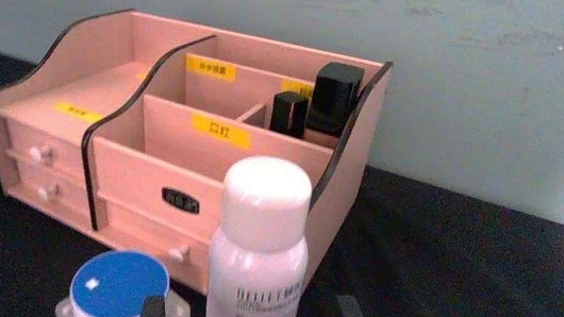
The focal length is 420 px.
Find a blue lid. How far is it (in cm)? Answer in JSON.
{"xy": [111, 285], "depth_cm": 23.1}
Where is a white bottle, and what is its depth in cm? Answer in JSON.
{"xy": [258, 250], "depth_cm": 16.5}
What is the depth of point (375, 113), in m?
0.337
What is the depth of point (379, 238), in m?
0.362
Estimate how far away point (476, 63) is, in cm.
38.9
